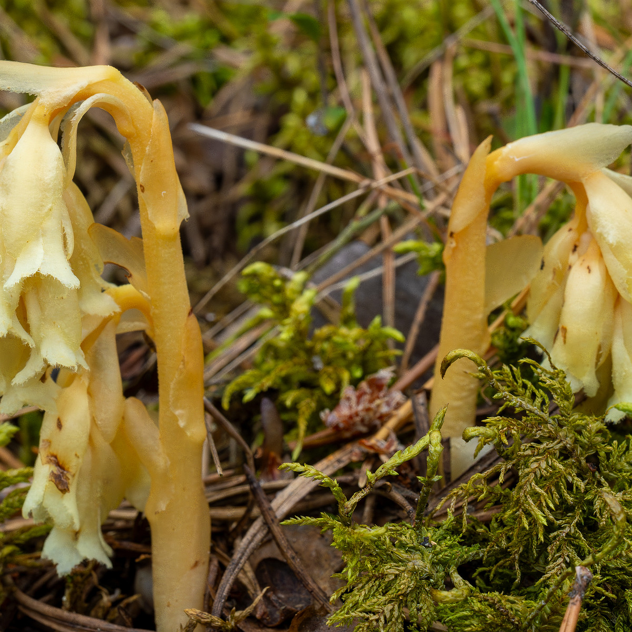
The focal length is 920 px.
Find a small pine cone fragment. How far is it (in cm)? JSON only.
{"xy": [364, 405], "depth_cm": 8.4}
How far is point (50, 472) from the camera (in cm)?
6.8
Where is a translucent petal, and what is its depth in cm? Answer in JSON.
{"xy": [585, 321], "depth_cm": 6.9}
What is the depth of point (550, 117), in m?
0.104
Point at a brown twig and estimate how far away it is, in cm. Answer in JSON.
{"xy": [281, 512], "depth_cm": 7.8}
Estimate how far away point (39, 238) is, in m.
0.061
